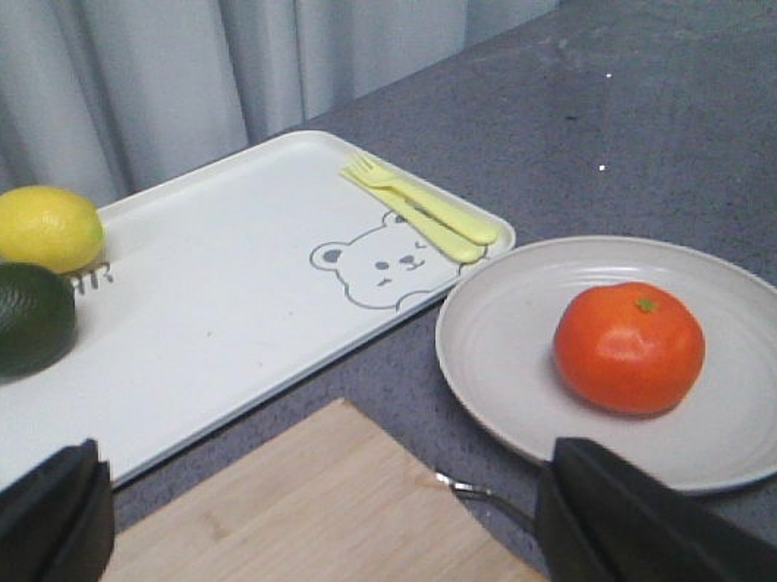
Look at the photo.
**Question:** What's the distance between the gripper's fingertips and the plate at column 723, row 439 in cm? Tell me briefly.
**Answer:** approx 32.3 cm

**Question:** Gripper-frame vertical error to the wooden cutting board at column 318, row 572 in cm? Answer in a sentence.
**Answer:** Moving 13.9 cm down aligns it.

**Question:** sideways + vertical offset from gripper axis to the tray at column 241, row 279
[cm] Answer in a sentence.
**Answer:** To center the tray at column 241, row 279 on the tool axis, the gripper moves 5.0 cm to the left and 7.6 cm down.

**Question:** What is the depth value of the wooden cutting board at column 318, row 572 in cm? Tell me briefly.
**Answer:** Somewhere near 31.3 cm.

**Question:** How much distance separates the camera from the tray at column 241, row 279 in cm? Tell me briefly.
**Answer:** Roughly 50.0 cm.

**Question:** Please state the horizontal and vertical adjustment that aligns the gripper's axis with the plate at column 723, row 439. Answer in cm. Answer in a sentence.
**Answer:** Move 20.5 cm to the right and 11.2 cm down.

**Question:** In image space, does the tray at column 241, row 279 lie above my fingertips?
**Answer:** Yes.

